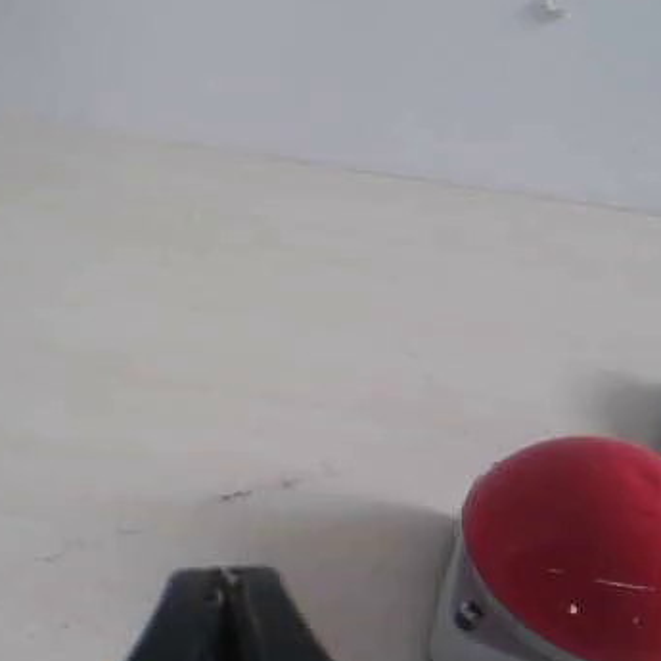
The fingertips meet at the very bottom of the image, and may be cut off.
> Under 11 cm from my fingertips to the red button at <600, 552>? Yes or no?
No.
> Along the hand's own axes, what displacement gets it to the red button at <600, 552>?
11.0 cm to the right / 6.9 cm down / 13.9 cm forward.
